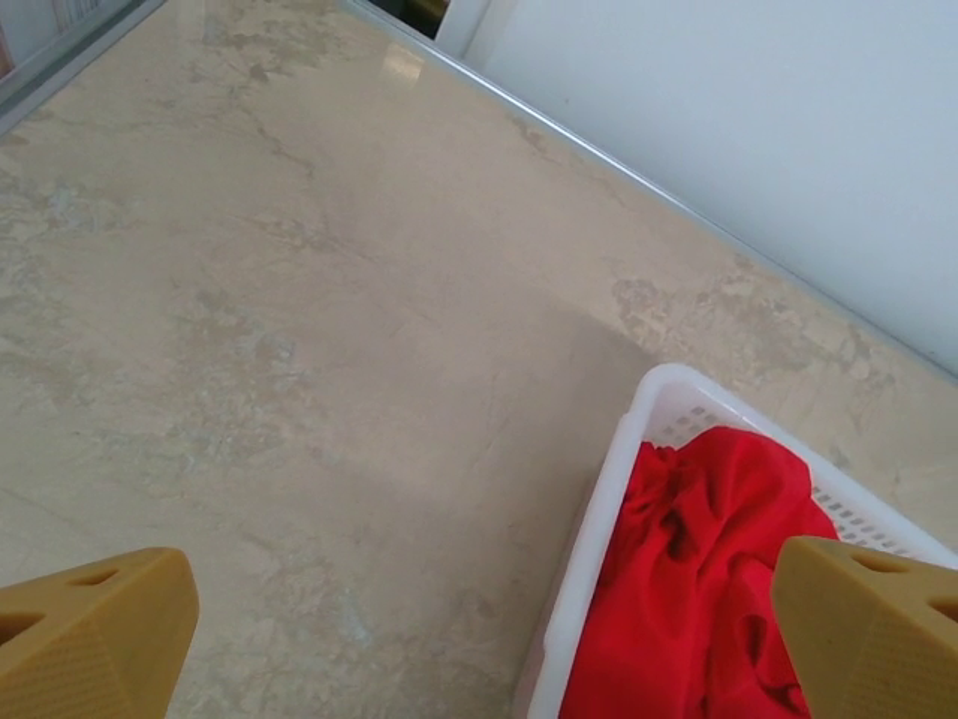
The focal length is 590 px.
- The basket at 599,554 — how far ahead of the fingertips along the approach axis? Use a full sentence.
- Only counting the approach direction, the basket at 599,554 is forward of the fingertip plane by 15.7cm.
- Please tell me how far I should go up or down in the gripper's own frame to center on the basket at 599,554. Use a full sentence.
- The up/down move of the end effector in its own frame that lines it up with the basket at 599,554 is 15.3cm down.
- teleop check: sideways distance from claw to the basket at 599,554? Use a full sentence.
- Seen from the wrist camera, the basket at 599,554 is offset from the fingertips by 6.3cm to the right.
